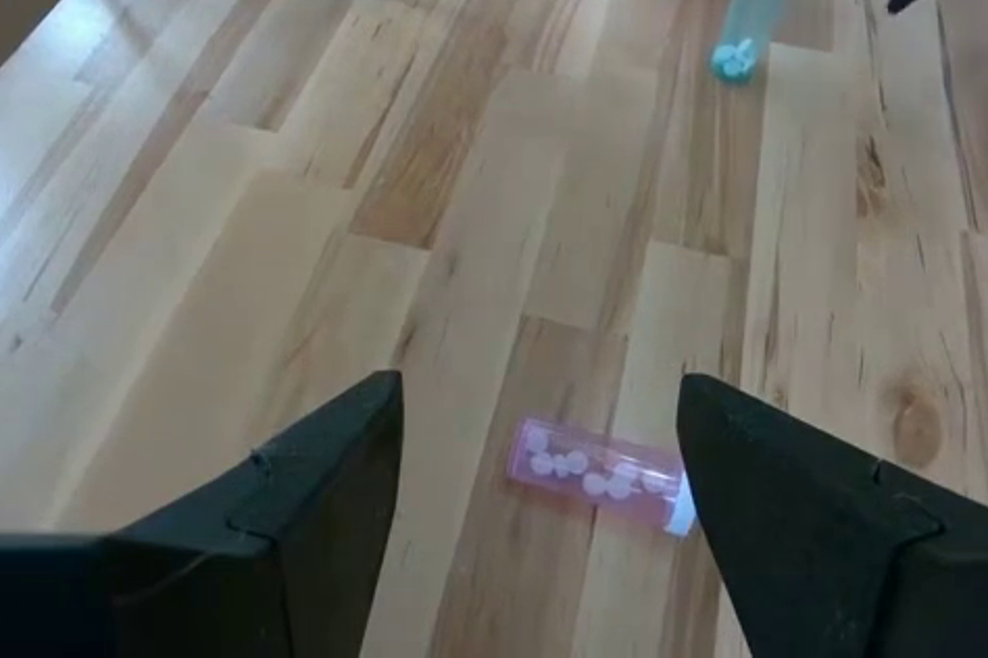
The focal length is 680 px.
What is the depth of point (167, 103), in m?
0.33
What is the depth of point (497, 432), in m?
0.25
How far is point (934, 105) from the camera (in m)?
0.33
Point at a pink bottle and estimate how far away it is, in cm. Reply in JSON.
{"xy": [599, 469], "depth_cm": 23.7}
